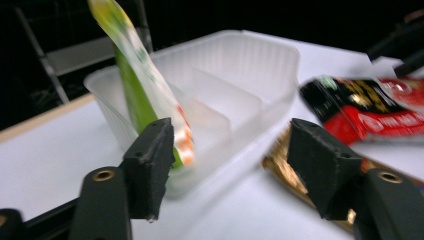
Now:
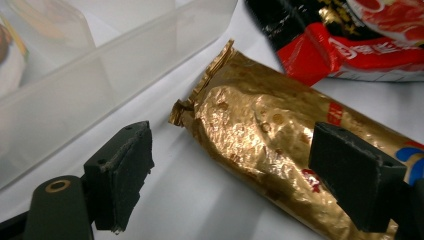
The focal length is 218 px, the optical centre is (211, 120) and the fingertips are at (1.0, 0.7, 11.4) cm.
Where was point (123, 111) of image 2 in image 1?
[233, 161]
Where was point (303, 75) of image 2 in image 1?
[341, 140]
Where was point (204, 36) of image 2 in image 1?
[275, 119]
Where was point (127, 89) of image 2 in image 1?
[237, 149]
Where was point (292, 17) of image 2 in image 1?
[332, 102]
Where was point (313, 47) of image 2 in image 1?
[346, 121]
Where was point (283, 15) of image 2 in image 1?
[325, 101]
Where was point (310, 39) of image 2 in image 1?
[344, 116]
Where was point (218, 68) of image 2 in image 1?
[285, 138]
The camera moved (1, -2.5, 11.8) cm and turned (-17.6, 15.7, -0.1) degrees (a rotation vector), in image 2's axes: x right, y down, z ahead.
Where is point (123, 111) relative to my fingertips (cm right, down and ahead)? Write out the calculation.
Same point in image 1: (233, 161)
Lens distortion: small
With the camera's turn undone = (233, 161) rotated by (17.6, -15.7, 0.1) degrees = (172, 93)
Parallax in x = 172 - 123 = 49 px
Pixels from centre = 172 - 211 = -39 px
Depth = (focal length × move right - pixels from centre × move ahead) / parallax = (218 × 1 - (-39) × 11.8) / 49 = (218 - (-460.2)) / 49 = 678.2 / 49 = 13.8 cm
Right of the camera = (x - centre x) × depth / focal length = (123 - 211) × 13.8 / 218 = -5.6 cm
Down from the camera = (y - centre y) × depth / focal length = (111 - 120) × 13.8 / 218 = -0.6 cm
Offset = (right, down, depth) - fingertips = (-5.6, -0.6, 13.8) - (1.0, 0.7, 11.4) = (-6.6, -1.3, 2.4) cm
Would the fingertips close on that exact spot? no
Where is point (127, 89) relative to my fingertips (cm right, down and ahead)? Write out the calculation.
Same point in image 1: (237, 149)
Lens distortion: small
With the camera's turn undone = (237, 149) rotated by (17.6, -15.7, 0.1) degrees = (176, 81)
Parallax in x = 176 - 127 = 49 px
Pixels from centre = 176 - 211 = -35 px
Depth = (focal length × move right - pixels from centre × move ahead) / parallax = (218 × 1 - (-35) × 11.8) / 49 = (218 - (-413)) / 49 = 631 / 49 = 12.9 cm
Right of the camera = (x - centre x) × depth / focal length = (127 - 211) × 12.9 / 218 = -5.0 cm
Down from the camera = (y - centre y) × depth / focal length = (89 - 120) × 12.9 / 218 = -1.8 cm
Offset = (right, down, depth) - fingertips = (-5.0, -1.8, 12.9) - (1.0, 0.7, 11.4) = (-6.0, -2.5, 1.5) cm
Would the fingertips close on that exact spot? no
